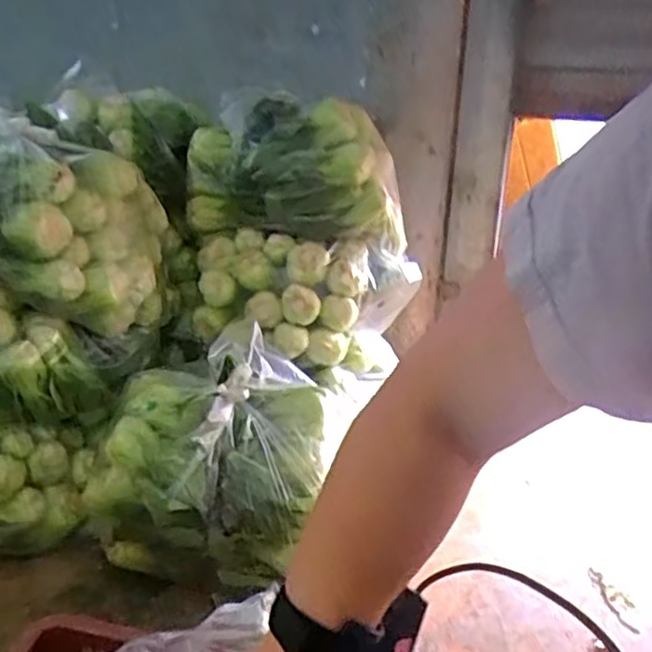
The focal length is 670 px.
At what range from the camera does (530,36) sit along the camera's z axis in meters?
1.128

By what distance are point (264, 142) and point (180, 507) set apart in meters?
0.536

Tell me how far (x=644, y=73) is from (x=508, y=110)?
0.753ft

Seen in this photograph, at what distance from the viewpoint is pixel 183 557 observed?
0.799 m

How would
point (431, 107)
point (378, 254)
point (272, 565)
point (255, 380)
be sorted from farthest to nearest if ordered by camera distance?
point (431, 107) → point (378, 254) → point (255, 380) → point (272, 565)

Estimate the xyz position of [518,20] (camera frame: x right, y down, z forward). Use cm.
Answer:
(32.5, -51.5, 112.4)

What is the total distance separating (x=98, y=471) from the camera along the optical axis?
2.799 ft

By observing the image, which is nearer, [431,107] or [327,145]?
[327,145]

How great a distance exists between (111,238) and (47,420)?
0.260 m

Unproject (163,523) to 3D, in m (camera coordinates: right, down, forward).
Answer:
(-0.186, 0.226, 0.763)

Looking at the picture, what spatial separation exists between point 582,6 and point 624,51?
113mm

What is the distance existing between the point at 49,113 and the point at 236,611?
799 mm

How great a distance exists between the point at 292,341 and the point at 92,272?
1.055 feet

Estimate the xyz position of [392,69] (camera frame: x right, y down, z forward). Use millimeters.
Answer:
(116, -449, 1167)

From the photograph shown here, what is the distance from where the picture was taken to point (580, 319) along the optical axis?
27.5 cm

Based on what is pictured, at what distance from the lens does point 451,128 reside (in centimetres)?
126.3

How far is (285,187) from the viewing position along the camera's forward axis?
101.8 cm

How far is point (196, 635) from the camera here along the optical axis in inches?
17.96

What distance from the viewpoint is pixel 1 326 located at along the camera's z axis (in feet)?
2.774

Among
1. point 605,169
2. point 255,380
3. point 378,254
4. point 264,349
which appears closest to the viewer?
point 605,169

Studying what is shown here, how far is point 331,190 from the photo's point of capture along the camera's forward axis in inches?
40.60

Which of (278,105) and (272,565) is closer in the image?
(272,565)

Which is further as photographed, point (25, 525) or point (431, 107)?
point (431, 107)
